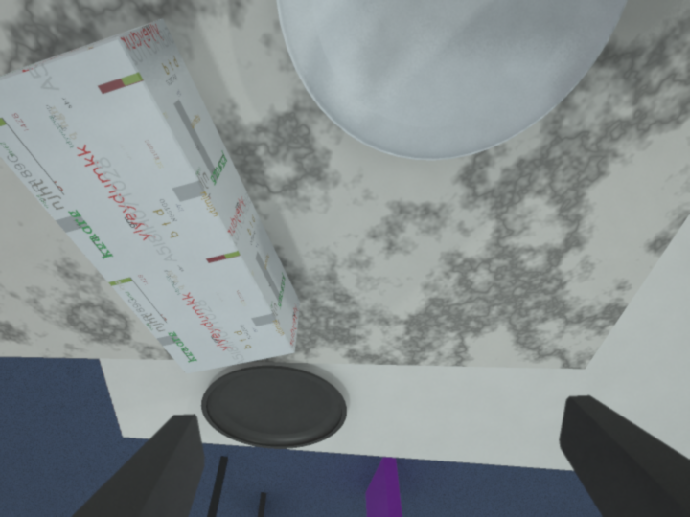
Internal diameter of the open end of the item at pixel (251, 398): 12.9 cm
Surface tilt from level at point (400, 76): 0°
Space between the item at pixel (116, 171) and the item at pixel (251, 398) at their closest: 5.5 cm
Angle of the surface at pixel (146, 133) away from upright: 90°
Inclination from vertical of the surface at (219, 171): 0°
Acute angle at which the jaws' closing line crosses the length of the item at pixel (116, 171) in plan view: 75°
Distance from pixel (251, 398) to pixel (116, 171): 26.4 cm
